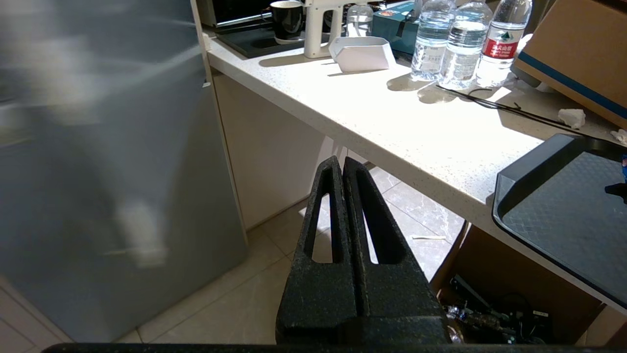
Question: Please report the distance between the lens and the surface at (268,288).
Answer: 124 centimetres.

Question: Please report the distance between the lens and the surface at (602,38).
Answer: 49 centimetres.

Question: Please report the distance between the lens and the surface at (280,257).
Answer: 133 centimetres.

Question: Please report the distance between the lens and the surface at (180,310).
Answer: 118 centimetres.

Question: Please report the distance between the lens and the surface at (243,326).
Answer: 114 centimetres.

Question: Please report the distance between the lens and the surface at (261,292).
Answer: 122 centimetres.

